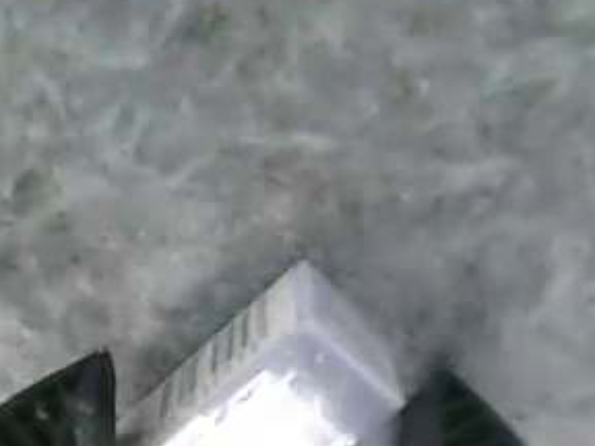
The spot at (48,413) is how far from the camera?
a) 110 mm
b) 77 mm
a

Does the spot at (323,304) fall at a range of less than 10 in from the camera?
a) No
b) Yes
b

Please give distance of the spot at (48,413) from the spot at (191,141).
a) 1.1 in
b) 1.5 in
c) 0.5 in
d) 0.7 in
b

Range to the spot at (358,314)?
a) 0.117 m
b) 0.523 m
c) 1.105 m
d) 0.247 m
a

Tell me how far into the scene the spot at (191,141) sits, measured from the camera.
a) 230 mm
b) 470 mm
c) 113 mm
c

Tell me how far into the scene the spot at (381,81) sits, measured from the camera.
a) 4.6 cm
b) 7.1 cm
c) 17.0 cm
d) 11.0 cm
d

